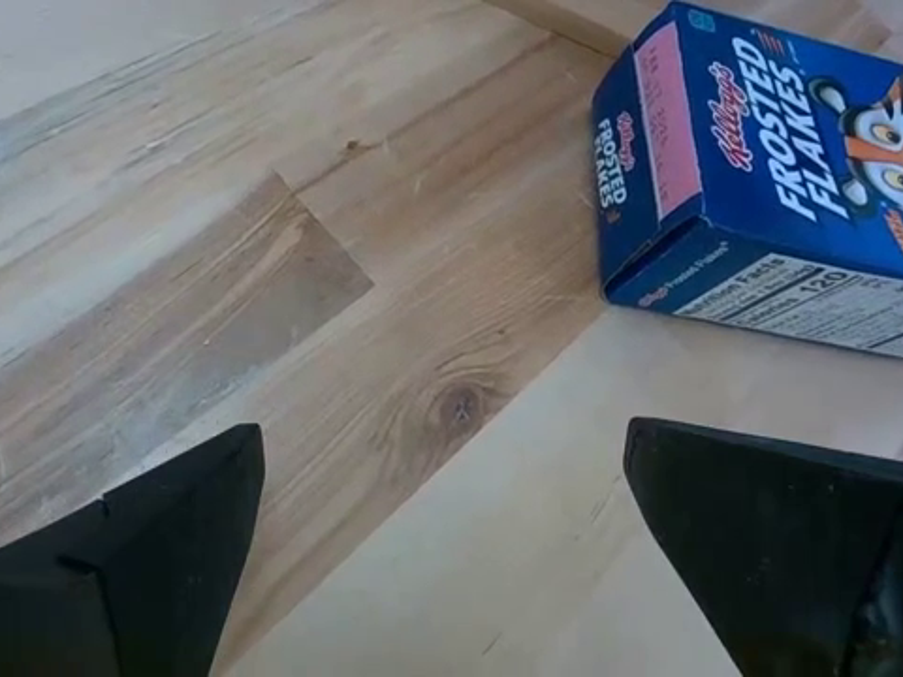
fingertips to the blue cereal box at (789,151), full move in tool frame pls
Answer in inches. Just the number. Positive means right and down and forward.
Answer:
(3.5, -1.9, 2.4)
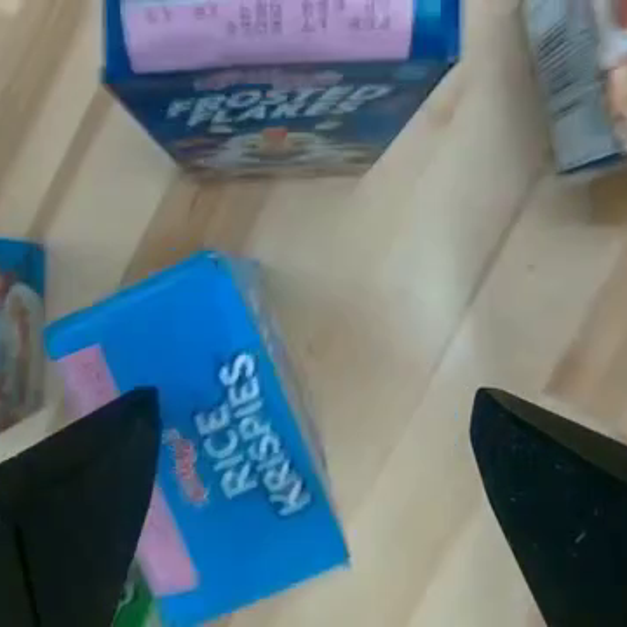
fingertips to the pink date strip at (183,33), full move in tool frame pls
Answer in inches. Just the number. Count right and down and forward as positive.
Answer:
(-1.0, -2.7, 0.8)
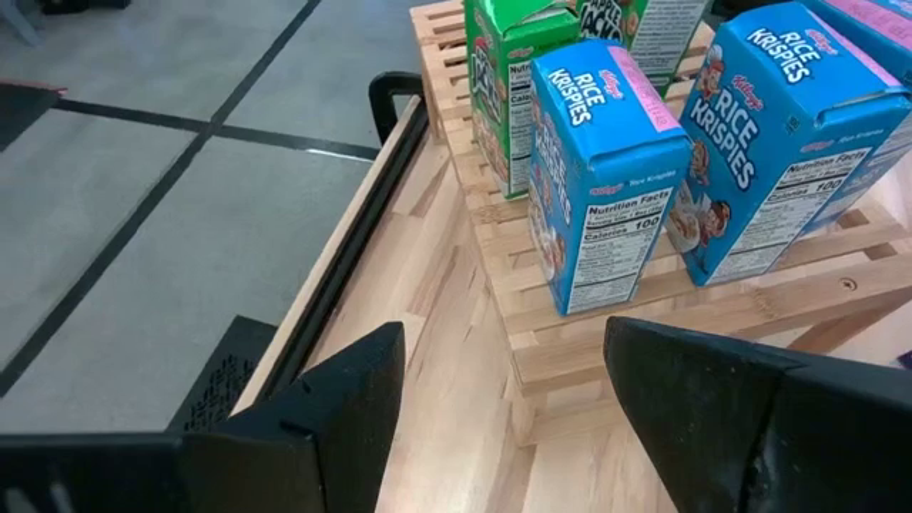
fingertips to the blue cereal box at (613,143), full move in tool frame pls
Answer in inches. Just the number. Use signs: + is right and down and forward.
Answer:
(1.7, -1.5, 2.7)
